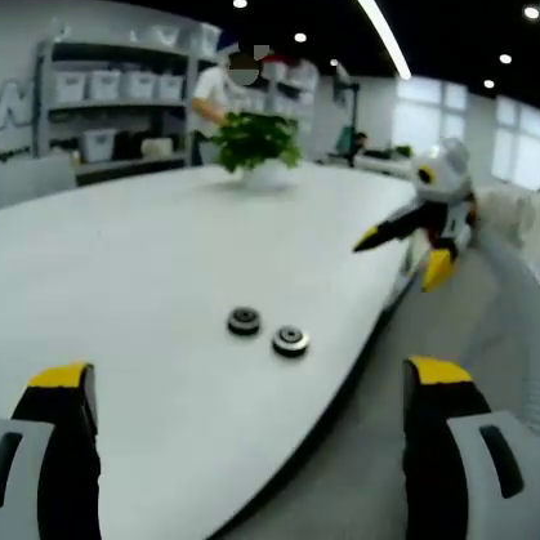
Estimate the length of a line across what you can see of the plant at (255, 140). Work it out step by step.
Actual span ~ 29.7 cm
Edge pixels: (214, 144), (294, 137)
Span in pixels = sqrt((294 - 214)**2 + (144 - 137)**2) = 80 px
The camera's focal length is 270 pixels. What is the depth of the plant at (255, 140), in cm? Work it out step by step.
Distance from the camera = focal length * actual span / span in pixels = 270 * 29.7 / 80 = 100.2 cm
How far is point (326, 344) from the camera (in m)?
0.317
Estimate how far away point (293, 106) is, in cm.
399.4
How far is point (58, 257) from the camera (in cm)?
48.1
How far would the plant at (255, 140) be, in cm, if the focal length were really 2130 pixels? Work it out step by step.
Distance from the camera = focal length * actual span / span in pixels = 2130 * 29.7 / 80 = 790.8 cm
